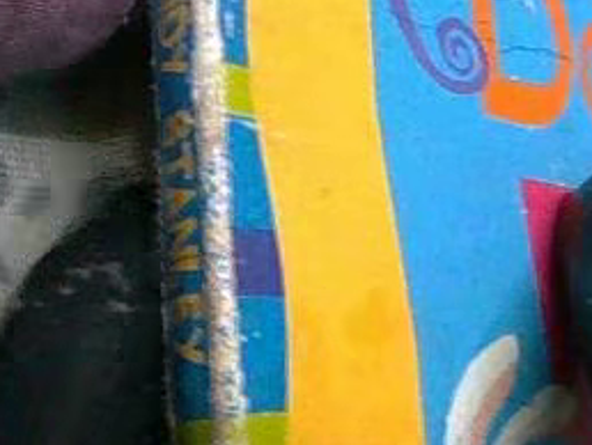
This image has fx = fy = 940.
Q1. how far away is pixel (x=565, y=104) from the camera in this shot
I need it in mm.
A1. 115 mm.

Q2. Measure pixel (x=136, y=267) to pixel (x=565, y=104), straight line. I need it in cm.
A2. 6.1 cm.

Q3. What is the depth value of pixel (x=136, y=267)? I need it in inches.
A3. 3.1 in.

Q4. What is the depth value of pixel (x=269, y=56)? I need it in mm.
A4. 85 mm.

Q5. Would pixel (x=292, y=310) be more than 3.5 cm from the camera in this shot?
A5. Yes.

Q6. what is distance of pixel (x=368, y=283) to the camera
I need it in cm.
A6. 8.6 cm.

